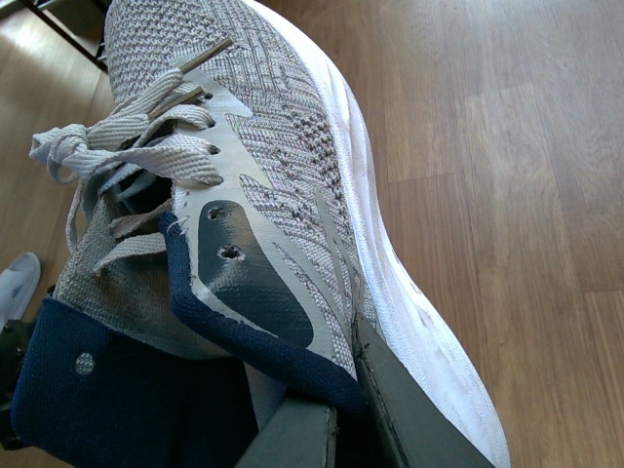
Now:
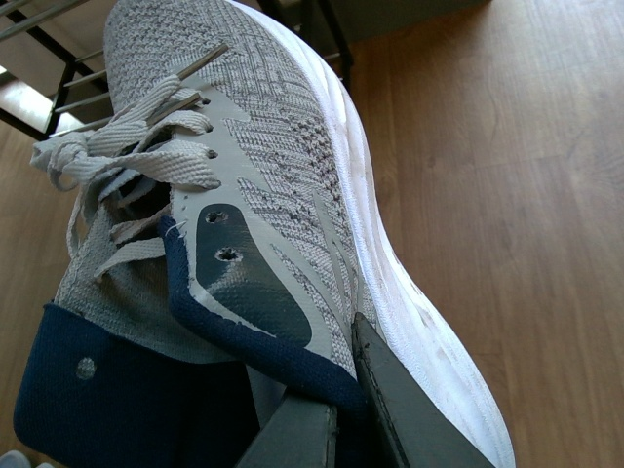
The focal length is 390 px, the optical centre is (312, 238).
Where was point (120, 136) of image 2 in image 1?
[121, 129]
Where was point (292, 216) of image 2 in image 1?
[294, 215]
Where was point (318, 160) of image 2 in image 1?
[320, 158]
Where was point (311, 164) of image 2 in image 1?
[313, 161]
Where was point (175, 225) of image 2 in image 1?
[177, 222]
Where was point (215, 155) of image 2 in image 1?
[218, 151]
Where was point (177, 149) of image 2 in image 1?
[179, 144]
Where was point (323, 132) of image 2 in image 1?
[325, 129]
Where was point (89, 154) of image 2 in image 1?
[89, 147]
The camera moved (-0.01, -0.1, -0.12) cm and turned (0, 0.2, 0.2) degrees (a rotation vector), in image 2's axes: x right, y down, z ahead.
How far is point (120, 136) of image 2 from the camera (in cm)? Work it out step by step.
Same point in image 1: (121, 129)
Lens distortion: small
With the camera's turn undone = (121, 129) rotated by (0, -0.2, -0.2) degrees = (119, 129)
Parallax in y = 129 - 136 = -7 px, too small to triangulate
Estimated depth: about 11.6 cm
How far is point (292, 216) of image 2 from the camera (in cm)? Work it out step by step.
Same point in image 1: (294, 215)
Lens distortion: small
With the camera's turn undone = (294, 215) rotated by (0, -0.2, -0.2) degrees = (293, 215)
Parallax in x = 293 - 292 = 1 px, too small to triangulate
Estimated depth: about 9.3 cm
